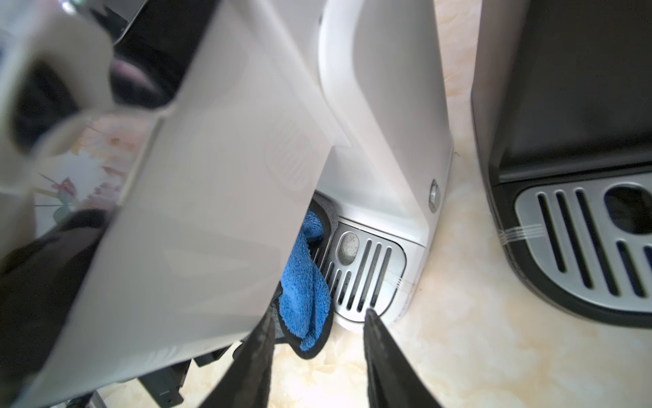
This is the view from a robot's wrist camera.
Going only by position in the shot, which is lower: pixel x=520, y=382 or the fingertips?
Pixel x=520, y=382 is lower in the shot.
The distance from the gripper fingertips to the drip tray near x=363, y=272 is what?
From the fingertips, the distance to the drip tray near x=363, y=272 comes to 10.7cm.
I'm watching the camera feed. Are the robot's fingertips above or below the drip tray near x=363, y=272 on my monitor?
The robot's fingertips appear below the drip tray near x=363, y=272 in the image.
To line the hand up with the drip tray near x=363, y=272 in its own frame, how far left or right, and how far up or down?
To line the gripper up with the drip tray near x=363, y=272 in its own frame, it should move 3.7cm to the right and 5.4cm down.
